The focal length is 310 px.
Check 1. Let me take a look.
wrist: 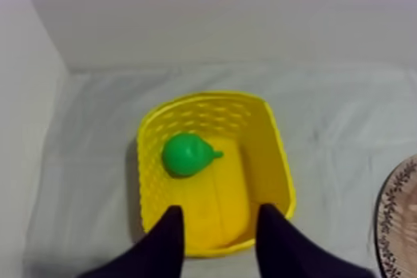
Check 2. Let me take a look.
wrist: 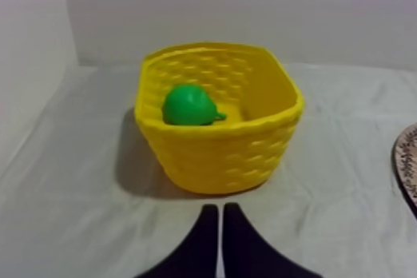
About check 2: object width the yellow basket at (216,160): 17.6 cm.
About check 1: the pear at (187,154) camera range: 48.2 cm.
